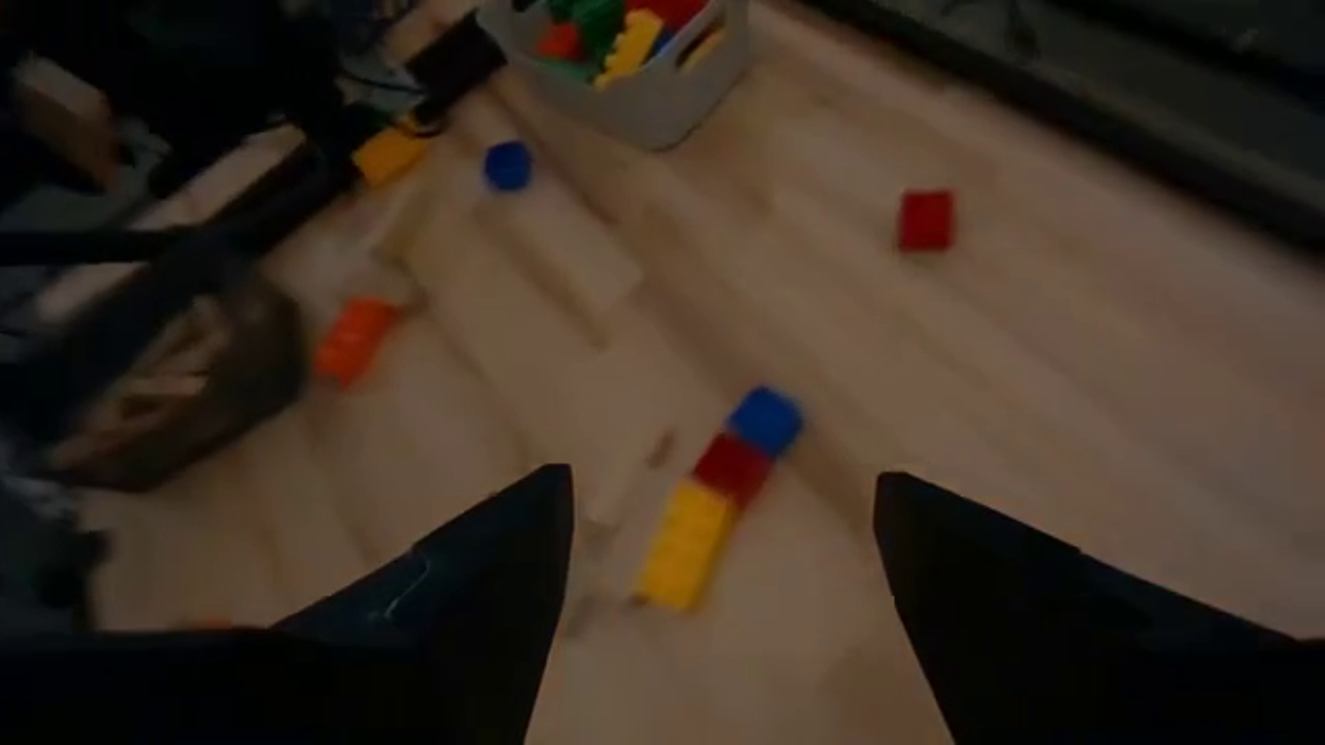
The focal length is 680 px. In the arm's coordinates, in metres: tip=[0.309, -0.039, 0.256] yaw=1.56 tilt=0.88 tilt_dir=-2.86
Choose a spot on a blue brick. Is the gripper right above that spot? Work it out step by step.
Blue brick: at (760, 423)
Where the gripper would land: (861, 644)
Error right in the image ~ -0.039 m
Error up in the image ~ 0.117 m
Image right, in the arm's axes = (cos(yaw), sin(yaw)) = (cos(1.56), sin(1.56)) = (0.011, 1.000)
Image up, in the arm's axes = (-sin(yaw), cos(yaw)) = (-1.000, 0.011)
Move = error right * image right + error up * image up = -0.039 * (0.011, 1.000) + 0.117 * (-1.000, 0.011) = (-0.117, -0.038) m
Goal = tip + move = (0.309, -0.039) + (-0.117, -0.038) = (0.192, -0.077) m
Length of the move = sqrt((-0.117)**2 + (-0.038)**2) = 0.123 m
Lined up (within 0.02 m)? 0.123 >= 0.02, so no
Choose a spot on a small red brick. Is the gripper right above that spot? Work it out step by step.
Small red brick: at (733, 466)
Where the gripper would land: (861, 644)
Error right in the image ~ -0.056 m
Error up in the image ~ 0.092 m
Image right, in the arm's axes = (cos(yaw), sin(yaw)) = (cos(1.56), sin(1.56)) = (0.011, 1.000)
Image up, in the arm's axes = (-sin(yaw), cos(yaw)) = (-1.000, 0.011)
Move = error right * image right + error up * image up = -0.056 * (0.011, 1.000) + 0.092 * (-1.000, 0.011) = (-0.093, -0.055) m
Goal = tip + move = (0.309, -0.039) + (-0.093, -0.055) = (0.216, -0.094) m
Length of the move = sqrt((-0.093)**2 + (-0.055)**2) = 0.108 m
Lined up (within 0.02 m)? 0.108 >= 0.02, so no
